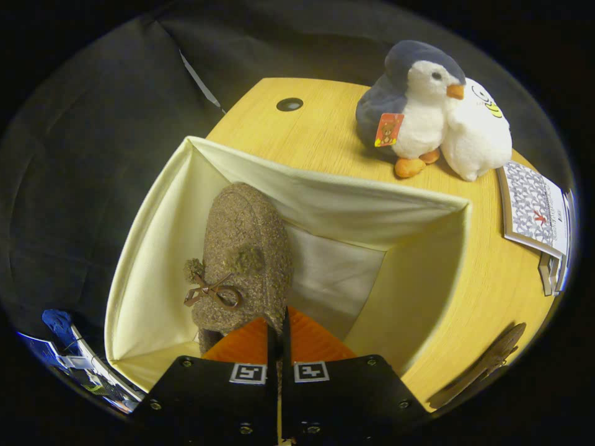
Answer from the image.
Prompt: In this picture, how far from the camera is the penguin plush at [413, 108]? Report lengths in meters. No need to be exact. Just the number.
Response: 0.17

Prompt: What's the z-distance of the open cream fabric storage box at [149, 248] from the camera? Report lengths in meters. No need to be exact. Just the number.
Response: 0.13

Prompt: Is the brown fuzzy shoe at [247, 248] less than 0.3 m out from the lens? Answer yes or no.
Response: yes

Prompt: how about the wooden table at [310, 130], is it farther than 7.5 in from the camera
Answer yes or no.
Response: yes

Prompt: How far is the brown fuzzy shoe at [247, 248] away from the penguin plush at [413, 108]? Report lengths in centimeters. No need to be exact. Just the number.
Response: 24

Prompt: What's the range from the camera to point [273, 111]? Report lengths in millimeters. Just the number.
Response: 366

